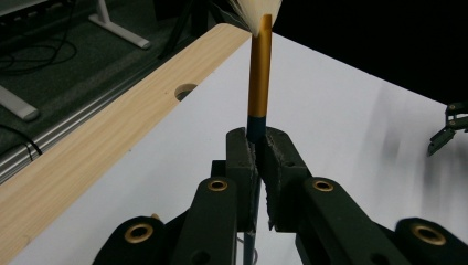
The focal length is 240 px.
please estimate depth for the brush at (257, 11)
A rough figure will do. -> 0.08m
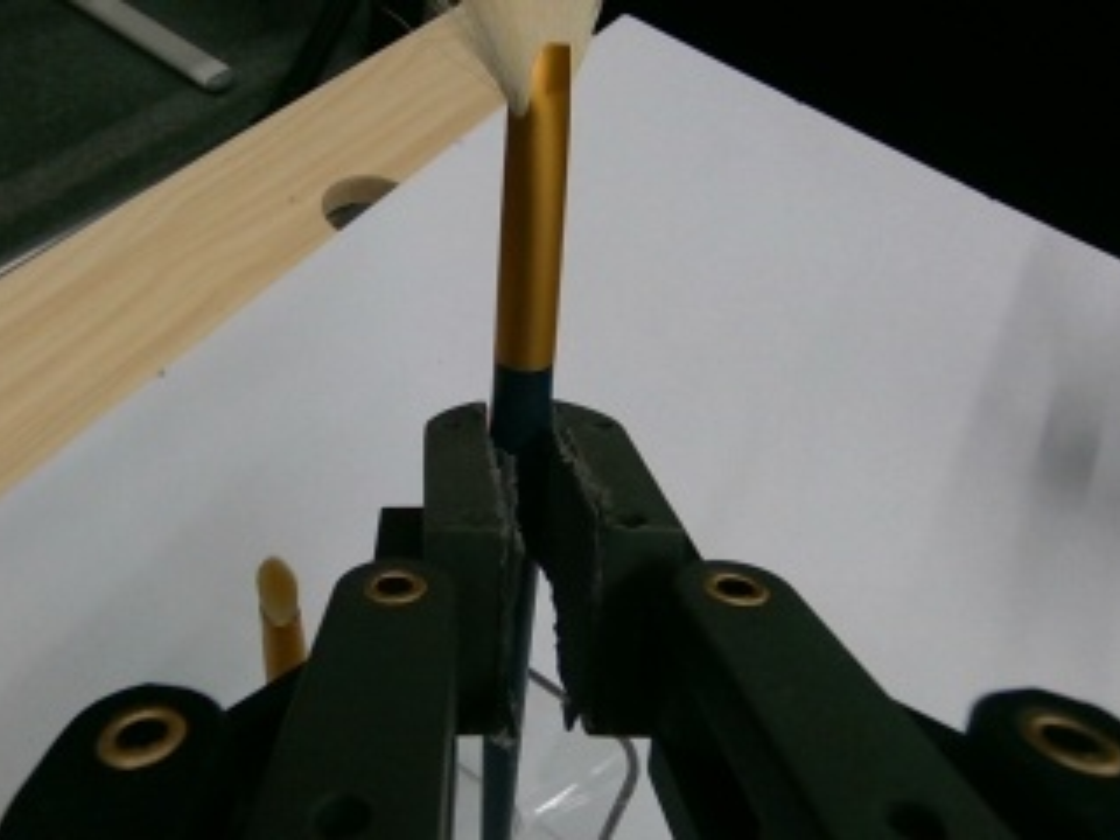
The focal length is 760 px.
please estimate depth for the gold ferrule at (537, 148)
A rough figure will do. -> 0.09m
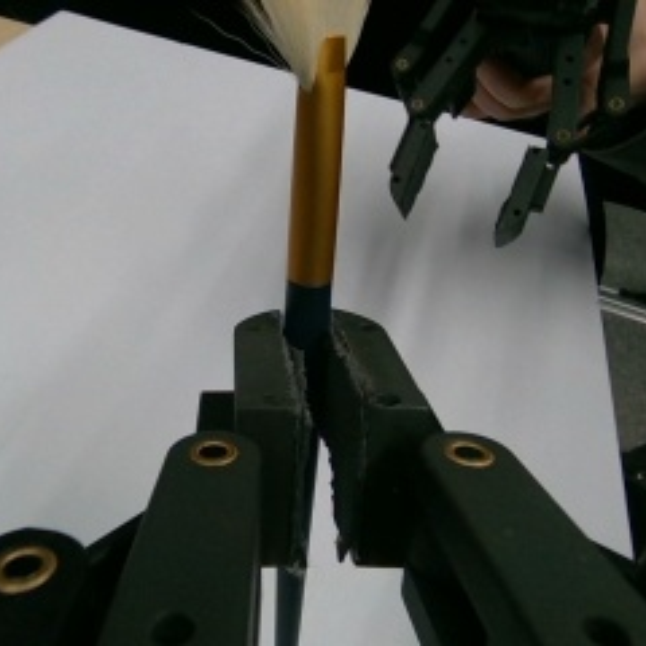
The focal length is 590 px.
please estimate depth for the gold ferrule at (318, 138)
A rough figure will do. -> 0.09m
